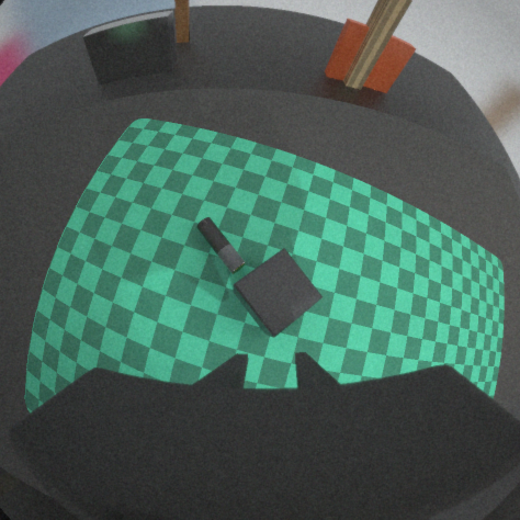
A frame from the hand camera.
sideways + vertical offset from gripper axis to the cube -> right by 0.4 cm; up by 3.9 cm
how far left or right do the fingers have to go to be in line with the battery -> left by 4.1 cm
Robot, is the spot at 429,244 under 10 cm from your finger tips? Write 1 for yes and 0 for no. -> 0
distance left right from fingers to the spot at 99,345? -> left by 14.9 cm
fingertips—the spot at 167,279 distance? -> 10.5 cm
